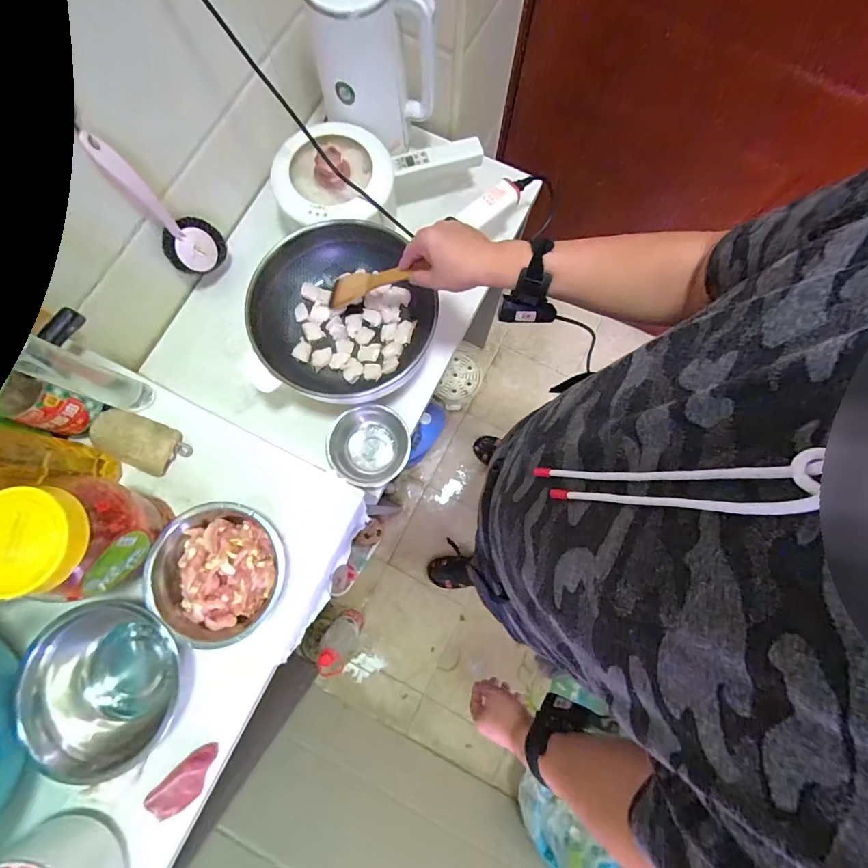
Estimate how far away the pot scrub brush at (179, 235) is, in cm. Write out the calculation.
Edges: (76, 136), (227, 255)
Real size parallel to the image plane ≈ 26.8 cm
Size in pixels = √((227 − 76)² + (255 − 136)²) = 192 px
Focal length ≈ 390 px
Depth = focal length × real size / size in pixels = 390 × 26.8 / 192 = 54.4 cm
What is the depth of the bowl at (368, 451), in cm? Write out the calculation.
Edges: (368, 404), (368, 489)
Real size parallel to the image plane ≈ 13.6 cm
Size in pixels = 489 − 404 = 85 px
Depth = focal length × real size / size in pixels = 390 × 13.6 / 85 = 62.4 cm
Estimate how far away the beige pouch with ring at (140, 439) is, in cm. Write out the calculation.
Edges: (96, 418), (187, 457)
Real size parallel to the image plane ≈ 12.3 cm
Size in pixels = √((187 − 96)² + (457 − 418)²) = 99 px
Depth = focal length × real size / size in pixels = 390 × 12.3 / 99 = 48.5 cm
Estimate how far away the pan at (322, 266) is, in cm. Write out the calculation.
Edges: (244, 312), (438, 312)
Real size parallel to the image plane ≈ 29.4 cm
Size in pixels = 438 − 244 = 194 px
Depth = focal length × real size / size in pixels = 390 × 29.4 / 194 = 59.1 cm
